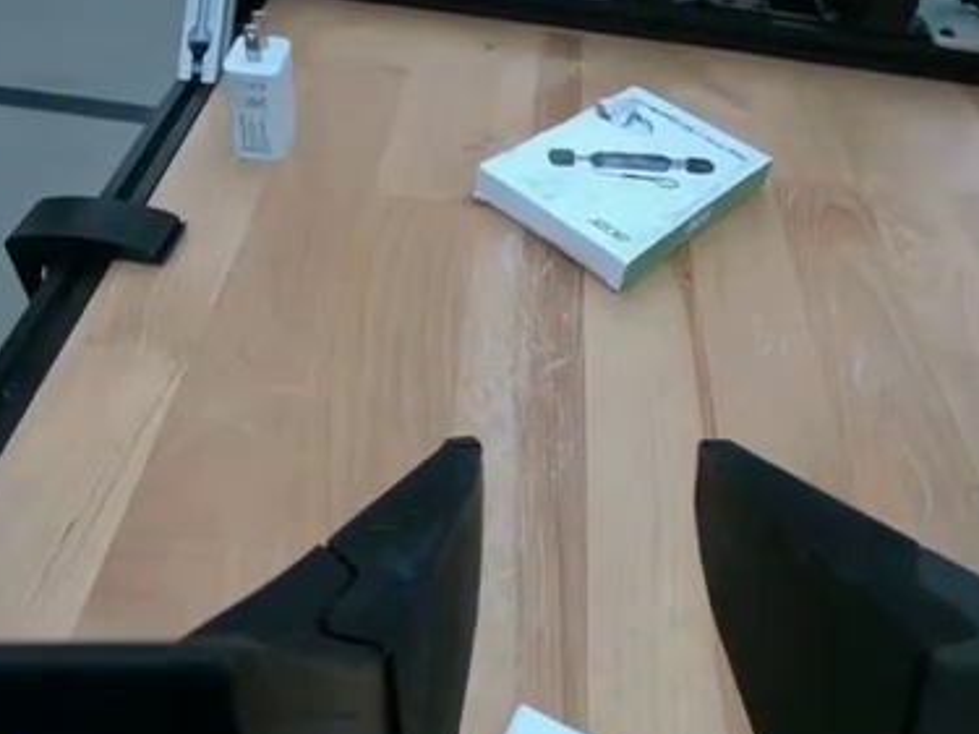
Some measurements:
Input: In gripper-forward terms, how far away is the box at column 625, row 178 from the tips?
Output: 27.8 centimetres
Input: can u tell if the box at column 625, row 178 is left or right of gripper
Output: right
